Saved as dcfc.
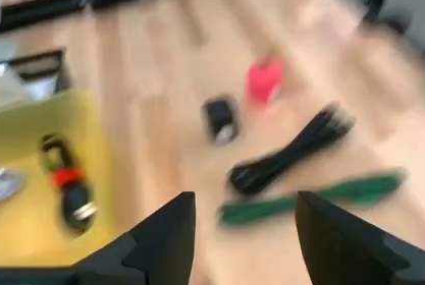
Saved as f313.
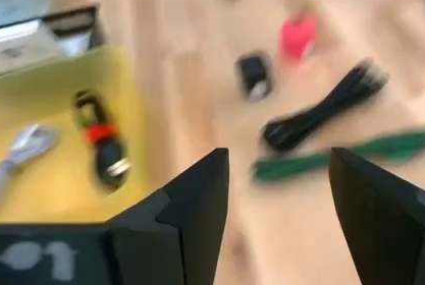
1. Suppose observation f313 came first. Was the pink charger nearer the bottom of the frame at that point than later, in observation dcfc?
No
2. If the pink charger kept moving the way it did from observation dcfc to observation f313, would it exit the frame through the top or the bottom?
The top
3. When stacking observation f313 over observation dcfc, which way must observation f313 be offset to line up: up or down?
Down
